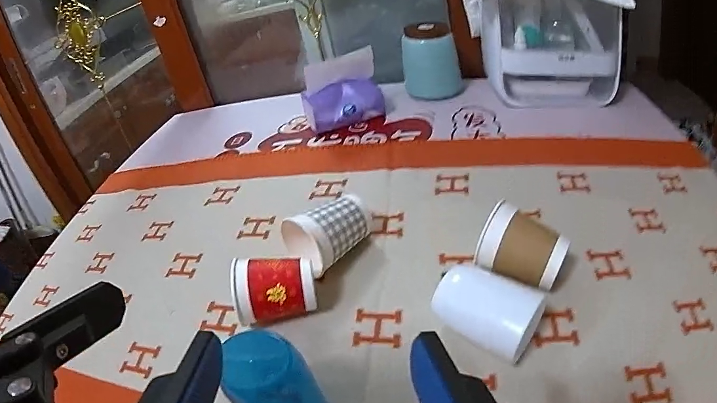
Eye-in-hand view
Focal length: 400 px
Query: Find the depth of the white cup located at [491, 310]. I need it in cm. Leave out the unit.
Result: 30.5
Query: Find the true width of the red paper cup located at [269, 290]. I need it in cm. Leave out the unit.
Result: 8.1
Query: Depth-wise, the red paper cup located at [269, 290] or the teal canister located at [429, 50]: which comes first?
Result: red paper cup
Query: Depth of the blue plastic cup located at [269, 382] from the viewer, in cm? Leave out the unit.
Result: 25.3
